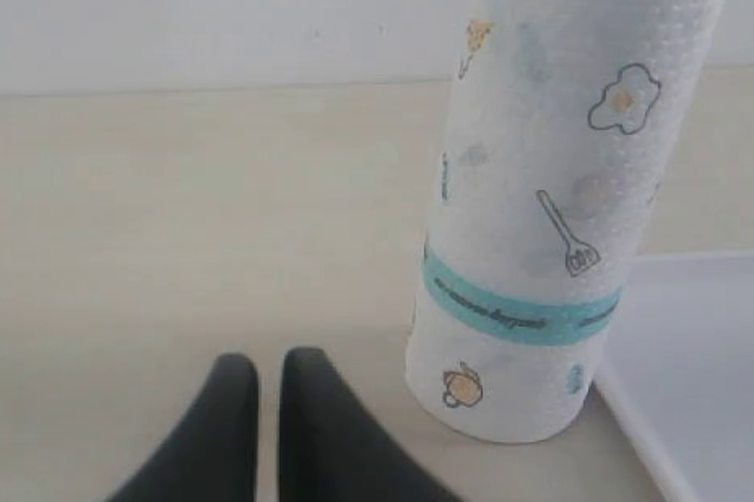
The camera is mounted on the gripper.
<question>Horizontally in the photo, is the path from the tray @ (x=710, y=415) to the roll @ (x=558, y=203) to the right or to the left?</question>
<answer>Left.</answer>
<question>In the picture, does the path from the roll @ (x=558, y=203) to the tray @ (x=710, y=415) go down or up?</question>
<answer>Down.</answer>
